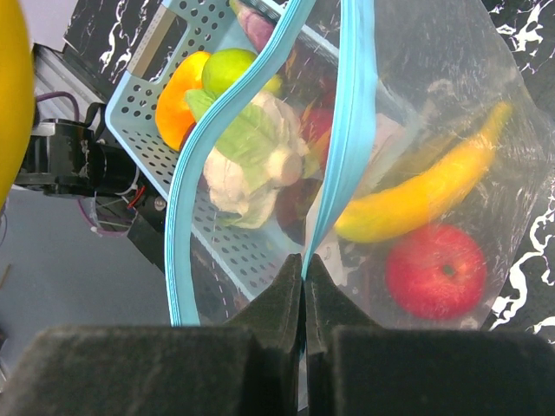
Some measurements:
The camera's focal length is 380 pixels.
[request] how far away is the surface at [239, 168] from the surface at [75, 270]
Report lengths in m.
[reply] 0.413
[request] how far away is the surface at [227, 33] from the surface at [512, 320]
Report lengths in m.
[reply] 0.418
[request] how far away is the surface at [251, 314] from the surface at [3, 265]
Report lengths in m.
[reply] 0.787
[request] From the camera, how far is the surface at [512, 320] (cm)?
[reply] 29.4
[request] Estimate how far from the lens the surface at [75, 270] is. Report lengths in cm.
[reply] 59.9
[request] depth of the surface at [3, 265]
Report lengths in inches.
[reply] 27.8
